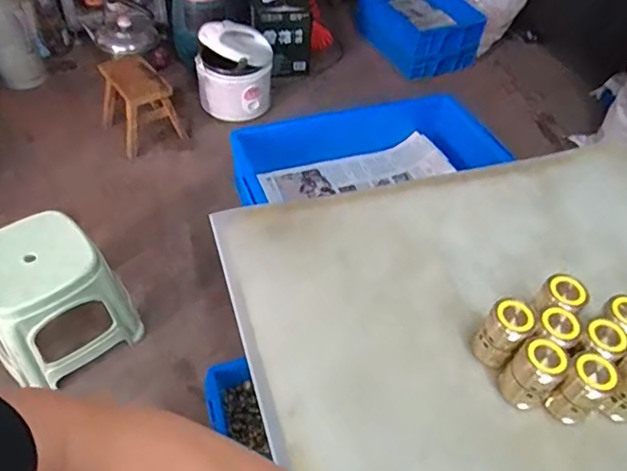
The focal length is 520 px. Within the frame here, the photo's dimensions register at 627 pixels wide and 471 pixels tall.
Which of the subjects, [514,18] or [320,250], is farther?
[514,18]

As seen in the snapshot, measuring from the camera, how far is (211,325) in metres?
1.368

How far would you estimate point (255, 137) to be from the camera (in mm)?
1001

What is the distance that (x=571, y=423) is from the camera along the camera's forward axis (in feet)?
1.495

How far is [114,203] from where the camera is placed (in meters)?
1.719

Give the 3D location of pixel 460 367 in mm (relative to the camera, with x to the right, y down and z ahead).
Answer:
(138, 123, 483)

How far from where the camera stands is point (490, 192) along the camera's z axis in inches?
25.20

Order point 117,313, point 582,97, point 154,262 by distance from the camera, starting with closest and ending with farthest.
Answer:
point 117,313, point 154,262, point 582,97

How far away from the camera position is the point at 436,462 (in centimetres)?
42.4

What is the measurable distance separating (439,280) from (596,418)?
0.612 ft

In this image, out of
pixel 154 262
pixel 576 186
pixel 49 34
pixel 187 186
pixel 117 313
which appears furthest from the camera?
pixel 49 34

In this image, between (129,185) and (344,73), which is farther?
(344,73)

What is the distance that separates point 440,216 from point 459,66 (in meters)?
1.869

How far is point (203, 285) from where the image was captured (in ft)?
4.764

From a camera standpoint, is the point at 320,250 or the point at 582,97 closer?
the point at 320,250

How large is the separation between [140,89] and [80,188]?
15.37 inches

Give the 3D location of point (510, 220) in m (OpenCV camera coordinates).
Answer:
(0.234, -0.018, 0.613)

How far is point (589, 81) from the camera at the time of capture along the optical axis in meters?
2.378

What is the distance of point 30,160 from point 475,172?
169.0cm

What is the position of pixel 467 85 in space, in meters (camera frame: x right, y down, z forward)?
(0.720, -0.702, 2.414)

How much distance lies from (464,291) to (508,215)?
140mm

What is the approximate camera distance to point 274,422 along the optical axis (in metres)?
0.445

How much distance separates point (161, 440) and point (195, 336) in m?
1.065
